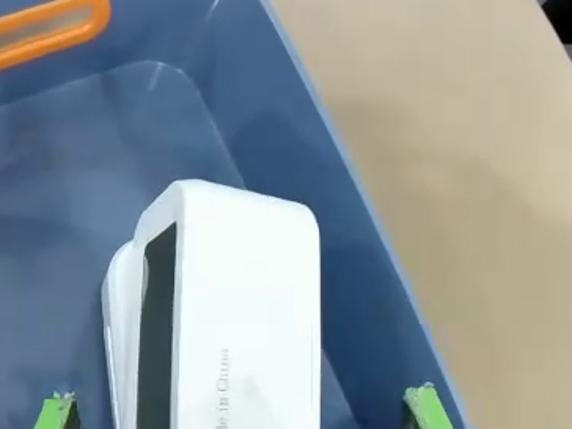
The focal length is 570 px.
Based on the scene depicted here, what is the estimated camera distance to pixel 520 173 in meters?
0.423

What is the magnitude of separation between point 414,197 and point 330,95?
0.283ft

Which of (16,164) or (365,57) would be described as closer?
(16,164)

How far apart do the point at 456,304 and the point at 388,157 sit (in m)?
0.106

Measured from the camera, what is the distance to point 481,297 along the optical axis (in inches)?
14.76

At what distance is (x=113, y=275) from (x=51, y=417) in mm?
103

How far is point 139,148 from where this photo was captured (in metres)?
0.295

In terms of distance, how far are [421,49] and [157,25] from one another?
0.720 feet

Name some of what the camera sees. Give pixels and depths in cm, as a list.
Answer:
- white digital clock [214, 392]: 15.8 cm

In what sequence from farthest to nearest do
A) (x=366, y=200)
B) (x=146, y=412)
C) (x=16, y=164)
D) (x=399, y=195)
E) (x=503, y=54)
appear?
(x=503, y=54) > (x=399, y=195) > (x=16, y=164) > (x=366, y=200) > (x=146, y=412)

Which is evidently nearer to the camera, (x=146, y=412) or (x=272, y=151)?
(x=146, y=412)

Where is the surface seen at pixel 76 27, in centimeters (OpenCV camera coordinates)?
(-9.6, -8.9, 24.5)

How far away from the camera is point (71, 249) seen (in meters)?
0.267

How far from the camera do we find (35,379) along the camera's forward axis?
0.243m

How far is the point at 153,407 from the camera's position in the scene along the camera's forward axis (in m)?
0.172

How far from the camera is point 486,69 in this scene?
440 millimetres

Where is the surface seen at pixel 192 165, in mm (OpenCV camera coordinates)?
(-50, -27, 305)

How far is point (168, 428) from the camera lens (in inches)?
6.11
